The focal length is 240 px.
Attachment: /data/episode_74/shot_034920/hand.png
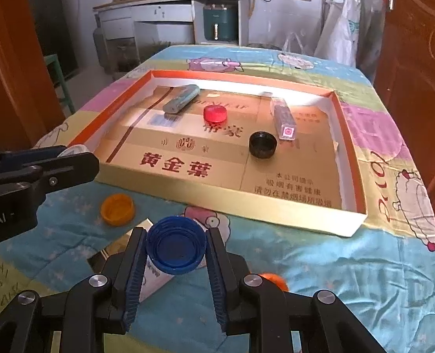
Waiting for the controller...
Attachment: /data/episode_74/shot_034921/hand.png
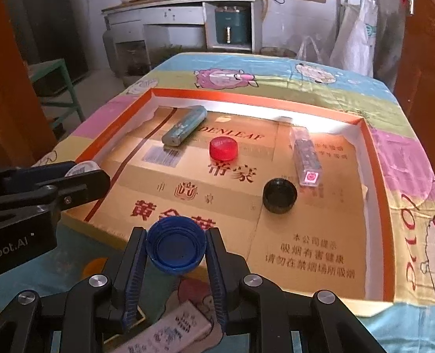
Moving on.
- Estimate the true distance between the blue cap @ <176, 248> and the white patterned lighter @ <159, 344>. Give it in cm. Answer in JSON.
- {"value_cm": 7.4}
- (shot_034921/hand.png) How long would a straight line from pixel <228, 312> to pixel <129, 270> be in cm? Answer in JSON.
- {"value_cm": 3.8}
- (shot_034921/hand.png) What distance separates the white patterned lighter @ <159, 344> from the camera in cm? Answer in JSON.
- {"value_cm": 12.4}
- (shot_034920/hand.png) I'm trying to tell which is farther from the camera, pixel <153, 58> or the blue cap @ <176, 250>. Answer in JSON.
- {"value": "pixel <153, 58>"}
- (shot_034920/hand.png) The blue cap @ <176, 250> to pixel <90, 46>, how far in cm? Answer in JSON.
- {"value_cm": 292.8}
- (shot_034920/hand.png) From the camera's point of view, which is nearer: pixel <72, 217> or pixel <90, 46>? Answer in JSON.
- {"value": "pixel <72, 217>"}
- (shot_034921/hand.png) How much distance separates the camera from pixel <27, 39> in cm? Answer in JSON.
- {"value_cm": 155.6}
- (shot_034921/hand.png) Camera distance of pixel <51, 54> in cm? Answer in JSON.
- {"value_cm": 184.9}
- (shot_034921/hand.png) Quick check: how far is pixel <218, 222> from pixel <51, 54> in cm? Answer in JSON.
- {"value_cm": 270.1}
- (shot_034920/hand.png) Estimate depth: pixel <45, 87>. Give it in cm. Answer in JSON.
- {"value_cm": 28.0}
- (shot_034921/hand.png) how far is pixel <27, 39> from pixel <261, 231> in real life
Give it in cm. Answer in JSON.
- {"value_cm": 270.5}
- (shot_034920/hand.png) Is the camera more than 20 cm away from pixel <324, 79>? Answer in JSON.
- {"value": true}
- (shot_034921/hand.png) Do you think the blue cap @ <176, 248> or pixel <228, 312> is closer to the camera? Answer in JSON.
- {"value": "pixel <228, 312>"}
